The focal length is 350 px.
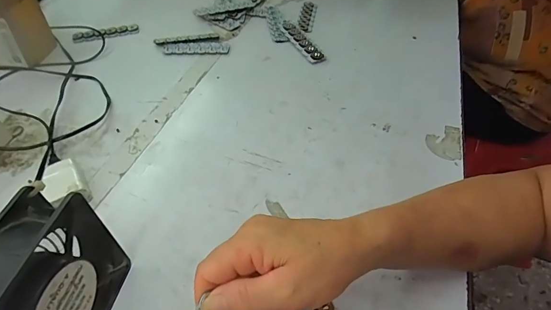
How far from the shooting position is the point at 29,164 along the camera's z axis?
426 mm

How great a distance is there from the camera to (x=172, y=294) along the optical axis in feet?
1.04

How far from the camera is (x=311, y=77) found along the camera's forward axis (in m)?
0.52

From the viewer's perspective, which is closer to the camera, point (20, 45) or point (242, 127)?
point (242, 127)

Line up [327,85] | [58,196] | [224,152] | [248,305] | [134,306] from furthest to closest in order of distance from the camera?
[327,85], [224,152], [58,196], [134,306], [248,305]

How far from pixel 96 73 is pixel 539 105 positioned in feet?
2.63

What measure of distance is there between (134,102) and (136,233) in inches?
8.46

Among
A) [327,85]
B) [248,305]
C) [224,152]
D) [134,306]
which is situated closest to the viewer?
[248,305]

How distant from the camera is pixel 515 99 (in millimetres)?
672

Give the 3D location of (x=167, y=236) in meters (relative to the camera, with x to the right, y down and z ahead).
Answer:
(-0.107, 0.080, 0.354)

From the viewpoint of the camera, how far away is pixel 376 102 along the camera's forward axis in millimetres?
483

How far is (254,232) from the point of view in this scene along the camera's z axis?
231mm

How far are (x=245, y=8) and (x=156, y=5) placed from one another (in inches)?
6.84

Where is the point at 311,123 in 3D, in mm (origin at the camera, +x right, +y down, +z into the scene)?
(47, -42, 453)

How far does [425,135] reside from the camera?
0.44 meters

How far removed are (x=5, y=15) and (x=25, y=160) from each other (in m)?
0.23

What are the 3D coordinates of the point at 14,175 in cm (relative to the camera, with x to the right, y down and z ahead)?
(-30.0, 2.3, 41.5)

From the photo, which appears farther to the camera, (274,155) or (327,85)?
(327,85)

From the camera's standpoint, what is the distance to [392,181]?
38.7cm

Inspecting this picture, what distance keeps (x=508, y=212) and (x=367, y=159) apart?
16.1 centimetres

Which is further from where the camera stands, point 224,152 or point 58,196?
point 224,152

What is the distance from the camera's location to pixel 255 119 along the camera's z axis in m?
0.47

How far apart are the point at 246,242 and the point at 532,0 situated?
26.17 inches
